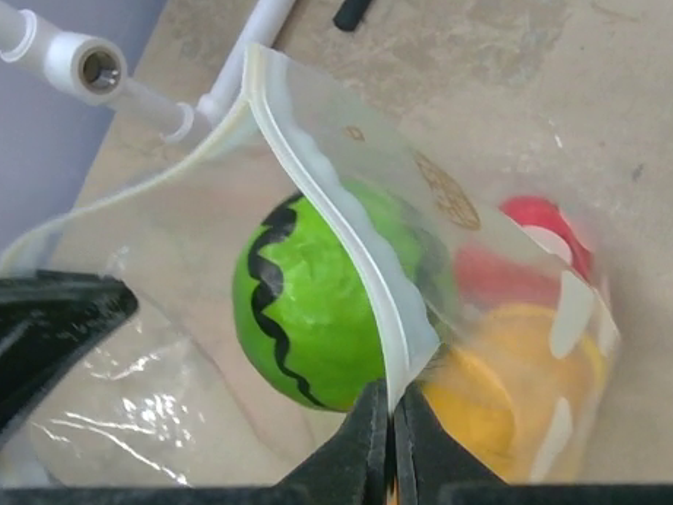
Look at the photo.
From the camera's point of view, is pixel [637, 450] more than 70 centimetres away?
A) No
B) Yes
A)
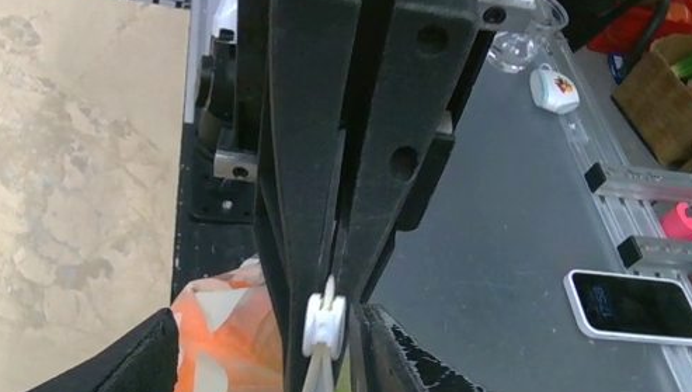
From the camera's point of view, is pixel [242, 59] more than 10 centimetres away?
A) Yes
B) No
A)
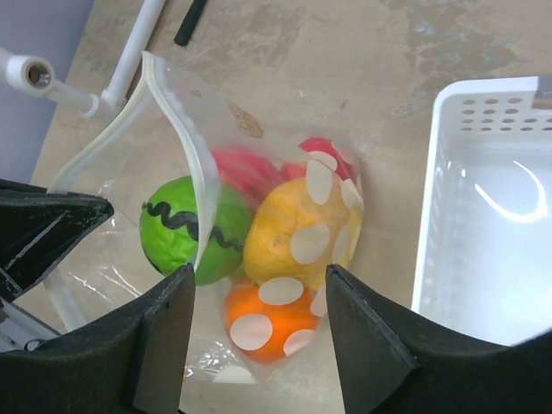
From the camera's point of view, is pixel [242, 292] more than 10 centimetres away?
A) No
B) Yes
B)
